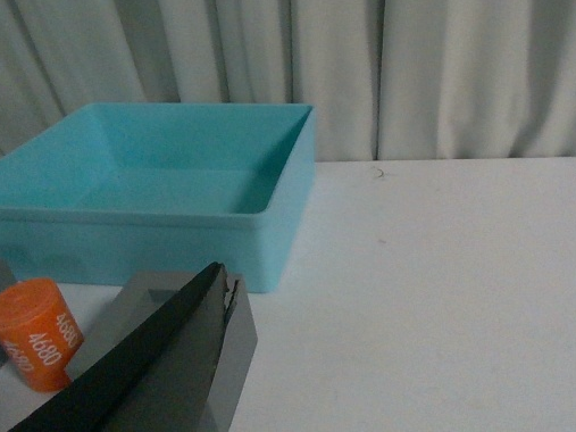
the square-hole cube at x=236, y=358 sideways correction (millimetres) = left 100
the square-hole cube at x=236, y=358 distance from lens (millimetres) = 350
tool-frame up/down offset to the square-hole cube at x=236, y=358 (millimetres) = down 236
